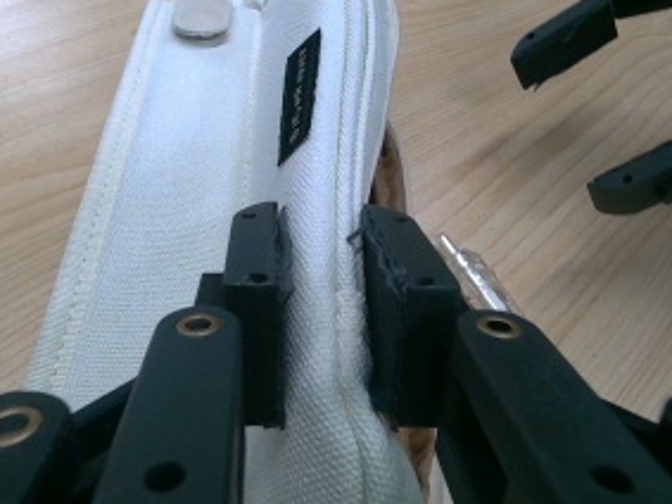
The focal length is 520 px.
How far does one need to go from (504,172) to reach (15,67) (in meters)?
0.225

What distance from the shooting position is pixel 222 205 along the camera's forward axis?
7.29 inches

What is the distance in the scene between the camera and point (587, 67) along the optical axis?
30.8 centimetres

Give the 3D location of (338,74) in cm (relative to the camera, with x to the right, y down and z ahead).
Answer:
(0.0, -4.9, 14.4)

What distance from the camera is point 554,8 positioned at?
1.106 feet

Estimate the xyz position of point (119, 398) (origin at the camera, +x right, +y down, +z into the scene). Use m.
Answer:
(-0.031, 0.021, 0.071)

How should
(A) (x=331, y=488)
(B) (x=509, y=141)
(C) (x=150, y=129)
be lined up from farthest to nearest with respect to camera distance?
(B) (x=509, y=141), (C) (x=150, y=129), (A) (x=331, y=488)

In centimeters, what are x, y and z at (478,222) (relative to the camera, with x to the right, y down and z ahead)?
(6.0, -1.3, 22.7)

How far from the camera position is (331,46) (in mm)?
153

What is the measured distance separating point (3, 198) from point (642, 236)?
10.55 inches

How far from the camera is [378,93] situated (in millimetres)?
147

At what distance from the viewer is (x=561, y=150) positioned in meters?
0.264

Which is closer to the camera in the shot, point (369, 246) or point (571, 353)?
point (369, 246)

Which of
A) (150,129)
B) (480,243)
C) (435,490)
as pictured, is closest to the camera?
(435,490)

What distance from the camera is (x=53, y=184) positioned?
0.188 meters

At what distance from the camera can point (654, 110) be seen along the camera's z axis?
300 mm

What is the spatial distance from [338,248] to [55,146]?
150 millimetres

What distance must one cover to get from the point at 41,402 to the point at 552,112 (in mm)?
280

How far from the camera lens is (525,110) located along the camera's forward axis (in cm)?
27.5

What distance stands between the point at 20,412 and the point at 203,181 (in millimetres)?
141

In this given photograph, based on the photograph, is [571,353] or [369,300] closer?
[369,300]

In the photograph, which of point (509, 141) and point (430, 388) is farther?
point (509, 141)

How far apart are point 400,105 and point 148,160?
0.415 ft
